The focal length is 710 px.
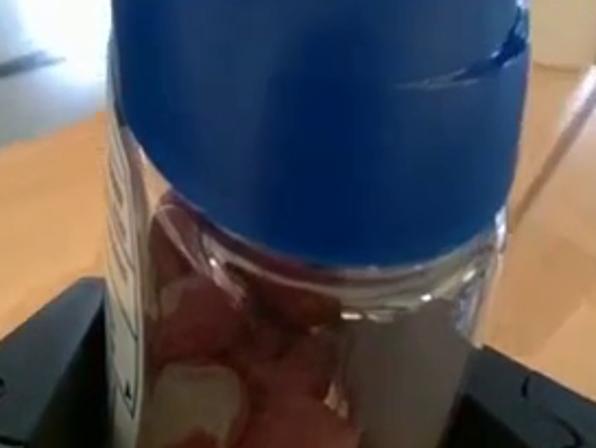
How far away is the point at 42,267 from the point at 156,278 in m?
0.229

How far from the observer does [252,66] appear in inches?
2.55

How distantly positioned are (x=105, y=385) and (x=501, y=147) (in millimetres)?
55

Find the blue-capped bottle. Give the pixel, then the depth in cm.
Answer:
(306,171), 6.7 cm

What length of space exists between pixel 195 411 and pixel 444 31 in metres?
0.045

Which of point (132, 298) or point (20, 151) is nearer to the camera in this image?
point (132, 298)

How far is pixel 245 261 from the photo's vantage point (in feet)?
0.226

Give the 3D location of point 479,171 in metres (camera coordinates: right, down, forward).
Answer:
(0.017, -0.005, 0.070)

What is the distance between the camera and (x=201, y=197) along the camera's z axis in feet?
0.222

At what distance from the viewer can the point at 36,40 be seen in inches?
82.29

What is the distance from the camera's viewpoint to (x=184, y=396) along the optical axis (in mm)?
74

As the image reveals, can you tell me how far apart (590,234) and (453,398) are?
1.435 ft

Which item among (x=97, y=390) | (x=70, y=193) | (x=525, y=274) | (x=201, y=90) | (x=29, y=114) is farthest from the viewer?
(x=29, y=114)

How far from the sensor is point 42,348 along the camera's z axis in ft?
0.253

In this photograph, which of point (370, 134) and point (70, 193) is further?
point (70, 193)

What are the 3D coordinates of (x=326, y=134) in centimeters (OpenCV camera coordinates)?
(0.2, -0.8, 6.6)

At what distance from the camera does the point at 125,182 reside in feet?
0.231

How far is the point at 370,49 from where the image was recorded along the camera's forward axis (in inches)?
2.57
